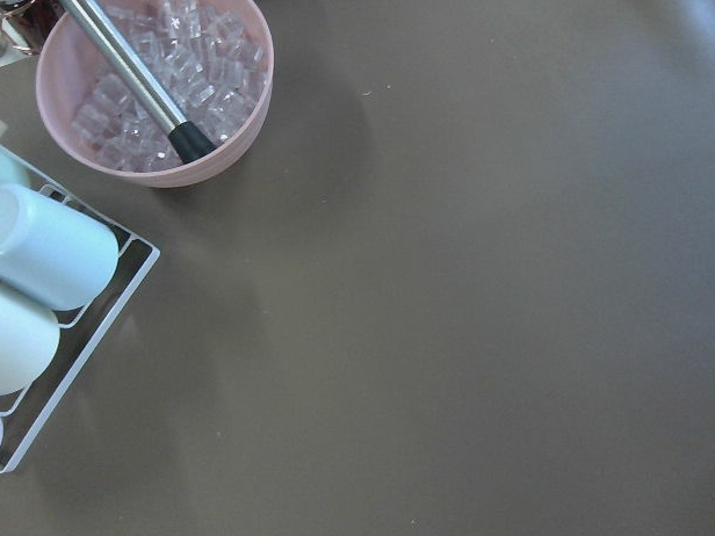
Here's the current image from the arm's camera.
(1) Distance of point (410, 144) from the lens?
(A) 53.2cm
(B) 25.1cm
Solution: A
(2) Between the cup rack at (74, 363) and point (295, 27), what's the distance?
(A) 11.1cm
(B) 20.9cm
(C) 74.6cm
(D) 39.5cm
Solution: D
(3) Depth to the cup rack at (74, 363), please.
(A) 96.1cm
(B) 47.7cm
Solution: B
